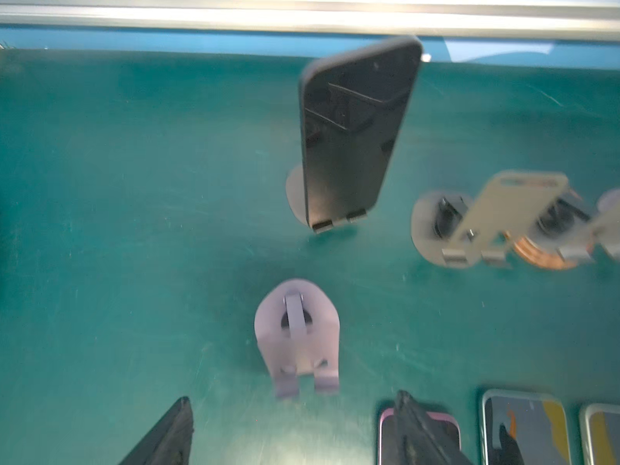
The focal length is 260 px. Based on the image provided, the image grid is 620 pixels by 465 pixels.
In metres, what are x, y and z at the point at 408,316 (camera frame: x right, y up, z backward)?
(0.099, -0.082, -0.269)

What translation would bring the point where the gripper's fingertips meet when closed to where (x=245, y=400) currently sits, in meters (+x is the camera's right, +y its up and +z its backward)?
(-0.055, -0.093, -0.149)

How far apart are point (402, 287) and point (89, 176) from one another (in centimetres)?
38.1

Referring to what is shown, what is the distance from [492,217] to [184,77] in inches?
14.85

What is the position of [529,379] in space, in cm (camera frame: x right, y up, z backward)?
(21.1, -13.3, -25.8)

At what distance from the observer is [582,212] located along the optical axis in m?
0.26

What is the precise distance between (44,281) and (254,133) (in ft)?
0.93

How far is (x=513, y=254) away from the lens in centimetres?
29.5

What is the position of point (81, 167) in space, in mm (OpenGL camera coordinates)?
(-278, 74, -302)

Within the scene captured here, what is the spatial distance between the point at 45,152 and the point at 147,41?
0.19m

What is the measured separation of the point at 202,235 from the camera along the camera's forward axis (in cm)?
28.3

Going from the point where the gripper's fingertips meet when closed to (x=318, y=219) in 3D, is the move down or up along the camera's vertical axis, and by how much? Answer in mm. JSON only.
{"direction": "up", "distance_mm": 70}

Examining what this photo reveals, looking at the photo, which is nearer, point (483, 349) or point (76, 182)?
point (483, 349)

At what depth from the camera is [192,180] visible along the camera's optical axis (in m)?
0.30

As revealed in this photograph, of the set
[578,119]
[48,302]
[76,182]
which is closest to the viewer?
[48,302]

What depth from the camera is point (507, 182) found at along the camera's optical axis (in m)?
0.20

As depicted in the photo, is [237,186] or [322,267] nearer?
[322,267]

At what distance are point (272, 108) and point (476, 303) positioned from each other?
1.015 ft

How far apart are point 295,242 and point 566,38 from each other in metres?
0.33

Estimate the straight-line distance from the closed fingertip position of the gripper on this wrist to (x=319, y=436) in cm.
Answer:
18.8

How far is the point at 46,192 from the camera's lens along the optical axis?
0.29 m

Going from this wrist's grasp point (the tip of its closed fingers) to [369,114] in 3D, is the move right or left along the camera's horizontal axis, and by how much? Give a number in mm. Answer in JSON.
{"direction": "right", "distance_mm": 44}

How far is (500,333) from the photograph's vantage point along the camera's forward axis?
0.27 meters

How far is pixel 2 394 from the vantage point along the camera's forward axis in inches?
8.86

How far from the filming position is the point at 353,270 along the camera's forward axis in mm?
280

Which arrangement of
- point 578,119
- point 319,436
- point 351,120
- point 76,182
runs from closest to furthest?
point 351,120, point 319,436, point 76,182, point 578,119
